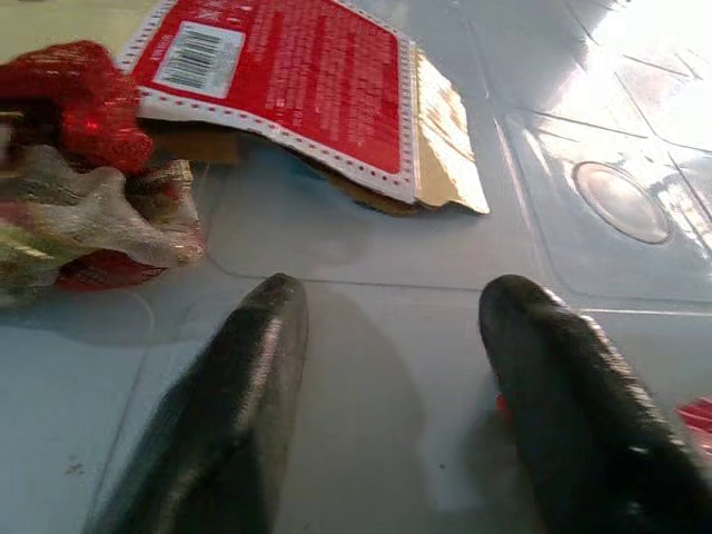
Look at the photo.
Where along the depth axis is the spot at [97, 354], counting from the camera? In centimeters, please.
9.2 centimeters.
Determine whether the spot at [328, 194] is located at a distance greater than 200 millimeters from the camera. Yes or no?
No.
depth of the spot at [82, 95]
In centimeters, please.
9.5 centimeters.
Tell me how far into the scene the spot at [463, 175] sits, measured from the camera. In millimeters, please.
150 millimeters.
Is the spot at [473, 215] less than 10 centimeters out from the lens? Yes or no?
No.
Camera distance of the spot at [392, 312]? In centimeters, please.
11.9 centimeters.
